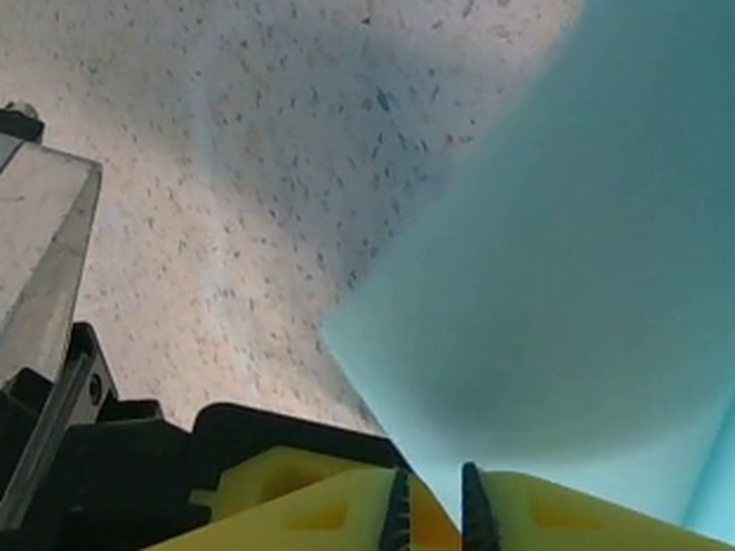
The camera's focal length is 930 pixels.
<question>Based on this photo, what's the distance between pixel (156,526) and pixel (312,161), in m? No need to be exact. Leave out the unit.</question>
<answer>0.10</answer>
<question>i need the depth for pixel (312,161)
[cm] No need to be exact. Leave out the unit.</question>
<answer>21</answer>
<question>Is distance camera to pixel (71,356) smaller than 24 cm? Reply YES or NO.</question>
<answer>YES</answer>
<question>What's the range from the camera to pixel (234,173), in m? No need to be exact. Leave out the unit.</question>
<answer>0.25</answer>
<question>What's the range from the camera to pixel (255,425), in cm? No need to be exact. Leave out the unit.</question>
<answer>16</answer>
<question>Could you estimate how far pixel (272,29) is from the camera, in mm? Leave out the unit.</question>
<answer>212</answer>
